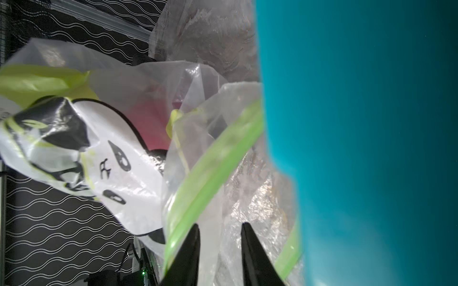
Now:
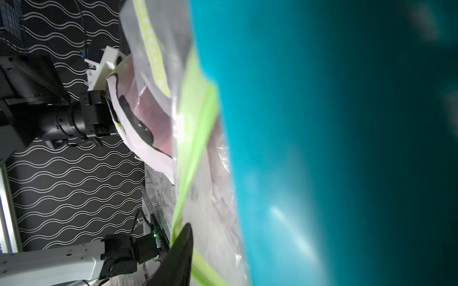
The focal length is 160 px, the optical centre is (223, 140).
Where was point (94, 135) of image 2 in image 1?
hidden
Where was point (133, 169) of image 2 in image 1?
hidden
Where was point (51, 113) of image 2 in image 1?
hidden
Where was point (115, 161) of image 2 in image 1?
hidden
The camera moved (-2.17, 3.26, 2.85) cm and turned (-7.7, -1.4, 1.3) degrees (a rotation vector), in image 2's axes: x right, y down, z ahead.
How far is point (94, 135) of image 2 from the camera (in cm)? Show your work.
Same point in image 1: hidden, so can't triangulate
Depth ≈ 23.7 cm
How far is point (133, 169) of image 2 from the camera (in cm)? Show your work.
Same point in image 1: hidden, so can't triangulate
Depth ≈ 68.8 cm
